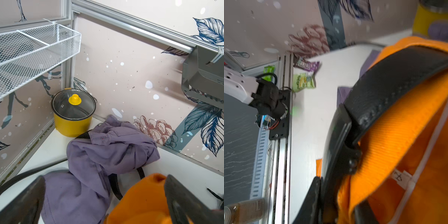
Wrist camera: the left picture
Check whether the purple garment at [109, 147] sits less than 40 cm away from the jaw tips. Return JSON.
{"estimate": true}
Align with the yellow pot at [73, 124]: left or right? Return JSON.
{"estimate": "left"}
Along the approach direction, how far must the gripper still advance to reach the yellow pot at [73, 124] (cm)? Return JSON.
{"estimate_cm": 32.8}
